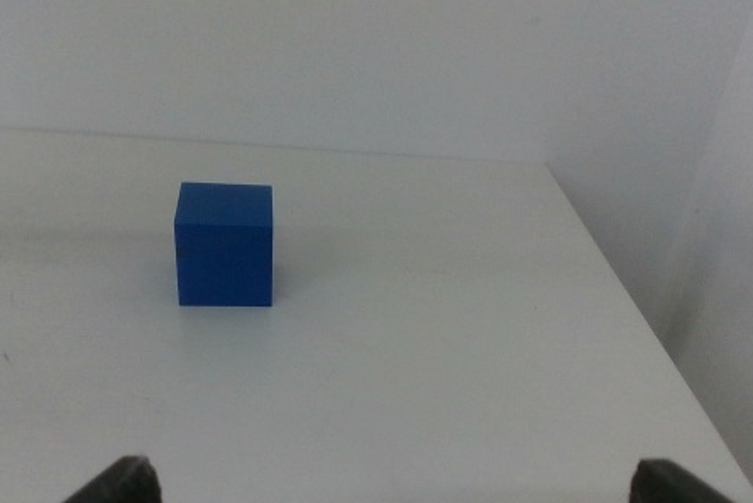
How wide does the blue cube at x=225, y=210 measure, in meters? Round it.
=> Approximately 0.05 meters.
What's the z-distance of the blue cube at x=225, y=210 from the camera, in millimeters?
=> Approximately 421 millimeters.
